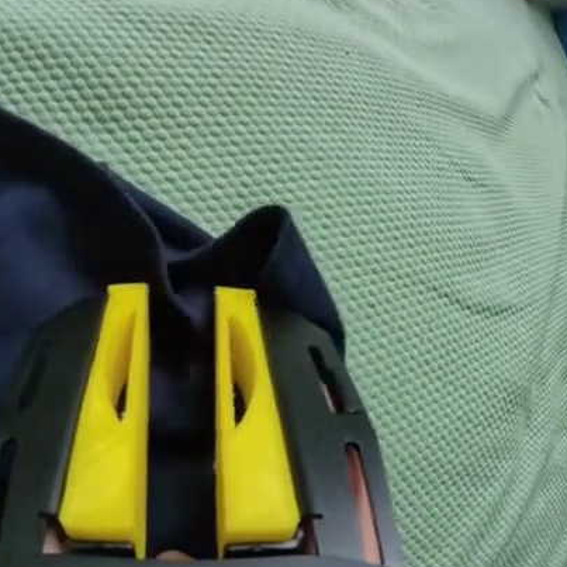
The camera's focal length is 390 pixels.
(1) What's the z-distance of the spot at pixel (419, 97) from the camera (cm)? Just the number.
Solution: 36.7
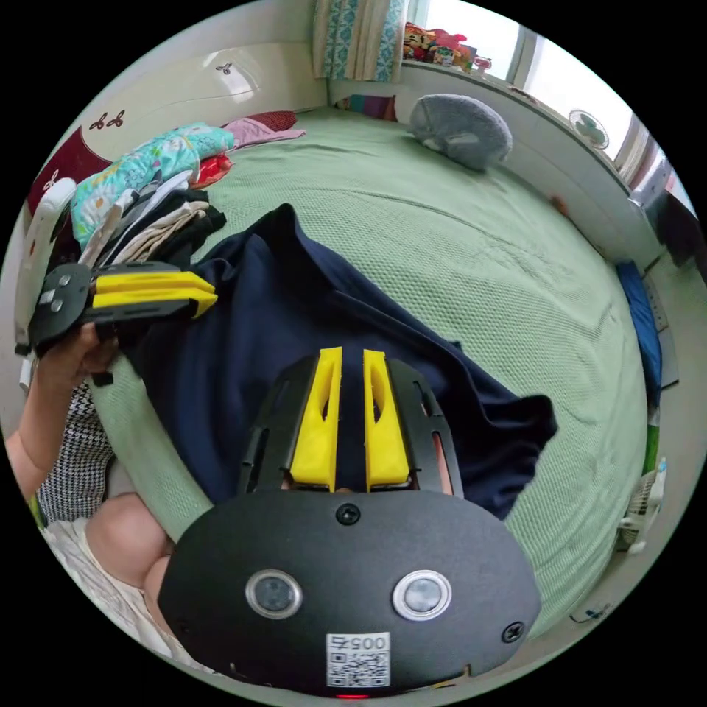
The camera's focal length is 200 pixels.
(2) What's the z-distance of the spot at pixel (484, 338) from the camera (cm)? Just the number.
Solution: 27.5
